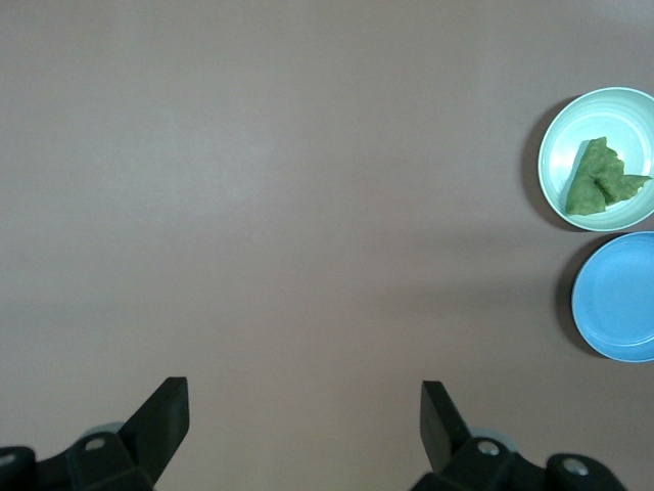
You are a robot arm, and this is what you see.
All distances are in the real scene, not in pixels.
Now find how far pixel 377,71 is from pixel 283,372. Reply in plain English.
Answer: Pixel 377,71 lies at a distance from pixel 283,372 of about 474 mm.
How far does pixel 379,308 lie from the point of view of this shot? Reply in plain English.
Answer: The camera is separated from pixel 379,308 by 608 mm.
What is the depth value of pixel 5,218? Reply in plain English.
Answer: Pixel 5,218 sits 597 mm from the camera.
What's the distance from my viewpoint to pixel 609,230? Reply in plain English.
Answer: From the lens, pixel 609,230 is about 568 mm away.
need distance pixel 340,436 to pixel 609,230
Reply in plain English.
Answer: Measured in 3D, the distance from pixel 340,436 to pixel 609,230 is 512 mm.
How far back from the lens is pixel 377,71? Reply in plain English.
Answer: The depth of pixel 377,71 is 563 mm.
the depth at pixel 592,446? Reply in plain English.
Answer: Pixel 592,446 lies at roughly 634 mm from the camera.
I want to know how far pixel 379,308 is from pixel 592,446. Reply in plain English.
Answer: Taking depth into account, pixel 379,308 and pixel 592,446 are 416 mm apart.
